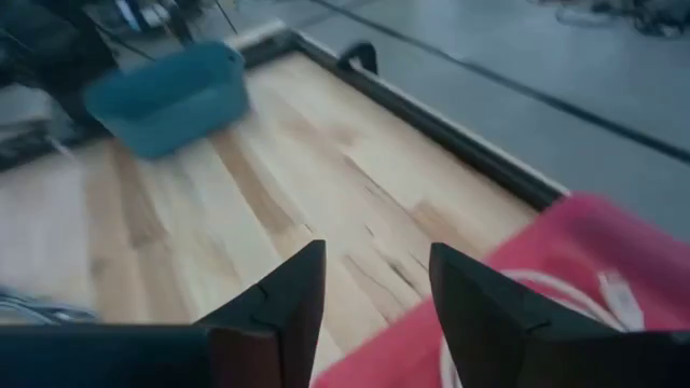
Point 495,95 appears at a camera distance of 201.2 centimetres.
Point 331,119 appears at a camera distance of 49.0 centimetres.
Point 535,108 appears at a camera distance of 187.6 centimetres.
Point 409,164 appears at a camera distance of 40.4 centimetres.
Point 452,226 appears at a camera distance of 33.6 centimetres.
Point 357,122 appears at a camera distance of 47.5 centimetres.
